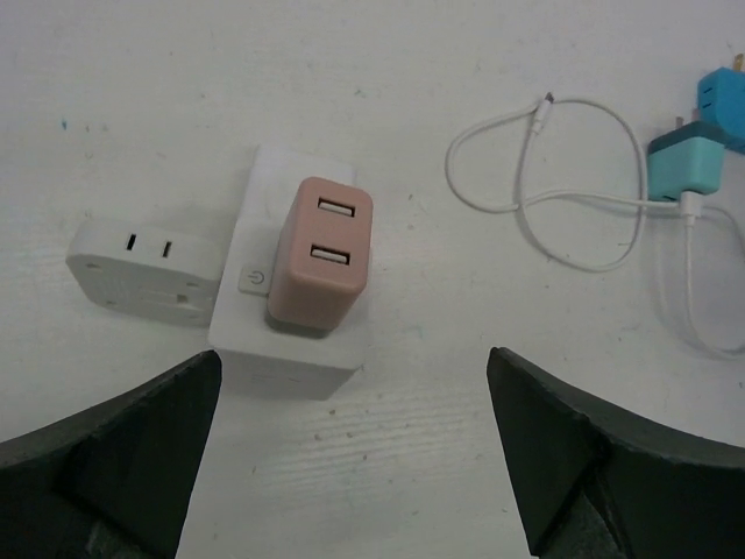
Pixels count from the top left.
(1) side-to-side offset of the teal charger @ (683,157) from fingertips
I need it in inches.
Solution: Looks like 8.3 in right.
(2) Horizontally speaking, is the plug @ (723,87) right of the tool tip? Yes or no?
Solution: yes
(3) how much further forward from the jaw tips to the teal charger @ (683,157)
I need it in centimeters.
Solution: Around 17.7 cm to go.
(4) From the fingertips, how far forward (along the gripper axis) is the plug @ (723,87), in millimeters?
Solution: I'd say 250 mm.
